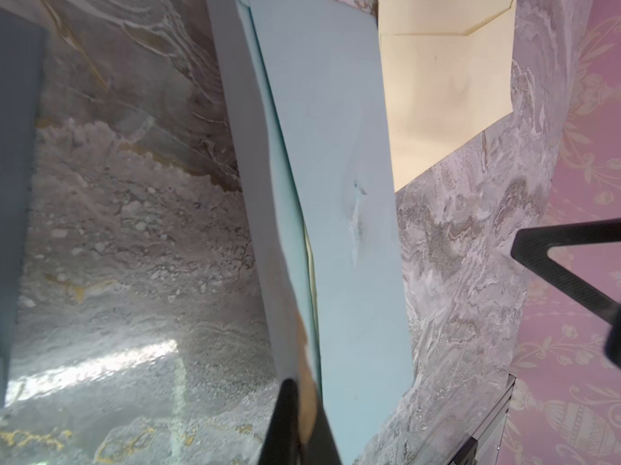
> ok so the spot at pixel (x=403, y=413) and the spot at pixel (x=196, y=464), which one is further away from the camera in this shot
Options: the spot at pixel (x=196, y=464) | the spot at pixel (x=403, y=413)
the spot at pixel (x=403, y=413)
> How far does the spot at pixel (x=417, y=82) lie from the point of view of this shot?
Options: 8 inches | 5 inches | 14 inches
8 inches
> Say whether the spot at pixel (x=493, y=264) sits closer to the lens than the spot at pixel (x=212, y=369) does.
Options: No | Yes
No
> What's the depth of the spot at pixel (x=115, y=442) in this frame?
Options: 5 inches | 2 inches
5 inches
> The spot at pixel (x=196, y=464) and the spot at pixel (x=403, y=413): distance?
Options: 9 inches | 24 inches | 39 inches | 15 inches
9 inches
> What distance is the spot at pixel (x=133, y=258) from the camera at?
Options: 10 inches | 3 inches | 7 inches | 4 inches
4 inches
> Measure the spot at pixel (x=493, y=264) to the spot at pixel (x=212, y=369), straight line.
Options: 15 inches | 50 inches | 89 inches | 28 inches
15 inches
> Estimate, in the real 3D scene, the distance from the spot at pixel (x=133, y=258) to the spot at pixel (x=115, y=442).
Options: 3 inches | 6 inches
3 inches
